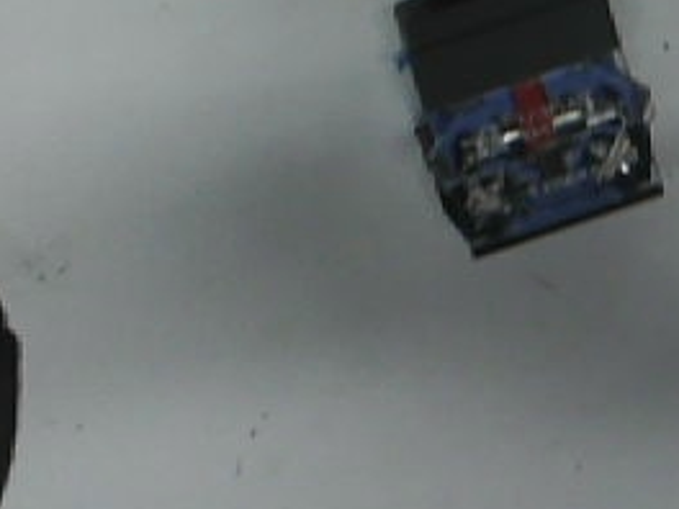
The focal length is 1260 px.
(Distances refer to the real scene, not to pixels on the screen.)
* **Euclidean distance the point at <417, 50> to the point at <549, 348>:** 6.6 cm.
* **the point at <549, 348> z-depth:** 22.8 cm.
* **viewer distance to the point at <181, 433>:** 23.2 cm.
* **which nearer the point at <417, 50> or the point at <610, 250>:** The point at <417, 50>.
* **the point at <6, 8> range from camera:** 21.7 cm.
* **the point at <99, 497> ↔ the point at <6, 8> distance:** 8.6 cm.
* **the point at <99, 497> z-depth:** 23.4 cm.
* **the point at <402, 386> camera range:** 23.0 cm.
